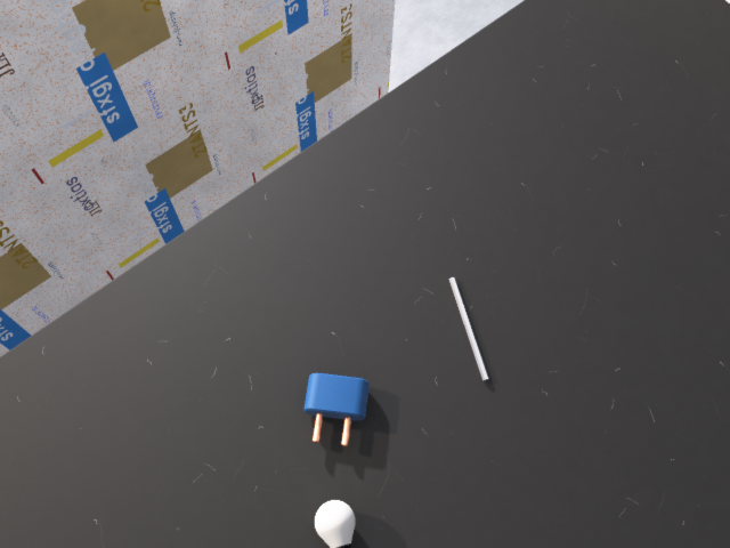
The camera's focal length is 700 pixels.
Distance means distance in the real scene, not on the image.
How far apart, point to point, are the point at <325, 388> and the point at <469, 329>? About 11.1 cm
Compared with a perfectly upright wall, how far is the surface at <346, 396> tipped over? About 90°
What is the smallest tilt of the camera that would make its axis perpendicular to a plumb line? About 65°
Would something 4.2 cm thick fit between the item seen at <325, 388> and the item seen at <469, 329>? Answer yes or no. Yes
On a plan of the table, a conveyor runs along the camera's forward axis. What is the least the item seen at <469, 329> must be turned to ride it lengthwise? About 16°
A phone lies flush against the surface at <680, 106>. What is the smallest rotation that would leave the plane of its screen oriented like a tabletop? About 0°
